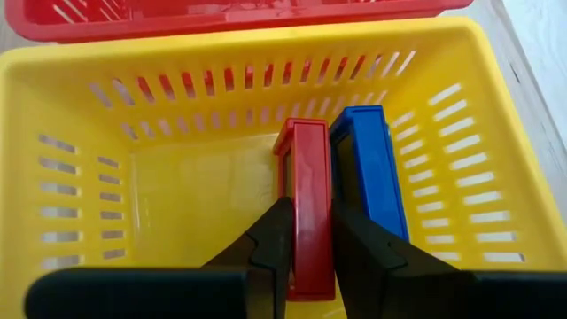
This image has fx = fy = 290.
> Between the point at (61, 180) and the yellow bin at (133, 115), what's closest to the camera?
point at (61, 180)
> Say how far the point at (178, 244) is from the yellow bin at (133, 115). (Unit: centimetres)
6
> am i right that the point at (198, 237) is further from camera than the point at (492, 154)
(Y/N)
Y
